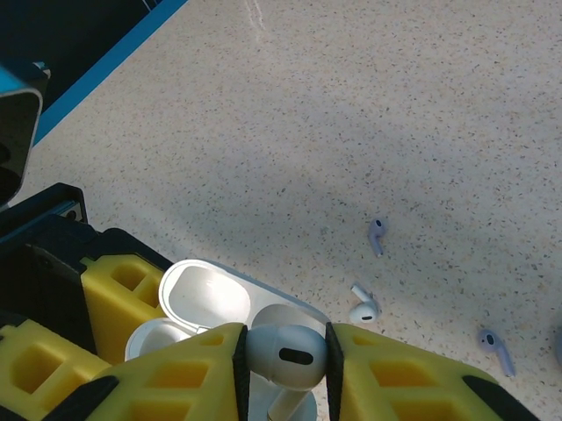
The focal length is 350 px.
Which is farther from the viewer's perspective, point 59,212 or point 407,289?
point 407,289

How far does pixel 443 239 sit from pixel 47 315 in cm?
27.6

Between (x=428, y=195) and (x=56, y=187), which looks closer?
(x=56, y=187)

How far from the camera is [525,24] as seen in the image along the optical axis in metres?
0.367

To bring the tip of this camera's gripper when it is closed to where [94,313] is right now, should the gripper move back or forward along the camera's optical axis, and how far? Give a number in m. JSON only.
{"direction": "forward", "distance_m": 0.025}

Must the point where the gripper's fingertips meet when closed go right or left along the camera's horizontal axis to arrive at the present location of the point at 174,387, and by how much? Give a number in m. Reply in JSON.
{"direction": "left", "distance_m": 0.024}

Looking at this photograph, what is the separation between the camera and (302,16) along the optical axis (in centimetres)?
48.0

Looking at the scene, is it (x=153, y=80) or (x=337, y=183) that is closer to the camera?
(x=337, y=183)

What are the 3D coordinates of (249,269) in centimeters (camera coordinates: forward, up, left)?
(32.4, -5.2, 3.0)

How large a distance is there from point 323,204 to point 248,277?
231 millimetres

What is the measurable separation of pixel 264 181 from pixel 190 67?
0.814 feet

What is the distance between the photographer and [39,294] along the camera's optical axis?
0.124m

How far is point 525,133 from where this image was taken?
310mm

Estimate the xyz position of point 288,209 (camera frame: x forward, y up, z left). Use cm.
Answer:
(34.2, 0.5, -0.6)

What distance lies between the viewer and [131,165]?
435 millimetres

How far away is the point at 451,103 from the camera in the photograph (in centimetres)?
34.7

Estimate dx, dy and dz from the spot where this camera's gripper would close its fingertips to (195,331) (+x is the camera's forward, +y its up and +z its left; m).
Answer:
(0.015, -0.002, 0.029)

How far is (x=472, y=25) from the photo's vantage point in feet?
1.268

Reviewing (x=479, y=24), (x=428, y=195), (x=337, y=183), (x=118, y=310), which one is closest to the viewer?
(x=118, y=310)

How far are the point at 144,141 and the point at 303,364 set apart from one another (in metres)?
0.433

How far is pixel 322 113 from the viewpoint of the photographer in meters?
0.387

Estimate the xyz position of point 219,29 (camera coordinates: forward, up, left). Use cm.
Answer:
(52.0, 28.2, 9.5)

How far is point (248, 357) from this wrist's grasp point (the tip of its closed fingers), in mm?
13

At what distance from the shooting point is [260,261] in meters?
0.324

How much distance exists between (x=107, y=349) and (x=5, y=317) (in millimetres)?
42

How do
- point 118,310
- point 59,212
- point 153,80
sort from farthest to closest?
1. point 153,80
2. point 59,212
3. point 118,310

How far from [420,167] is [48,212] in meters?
0.295
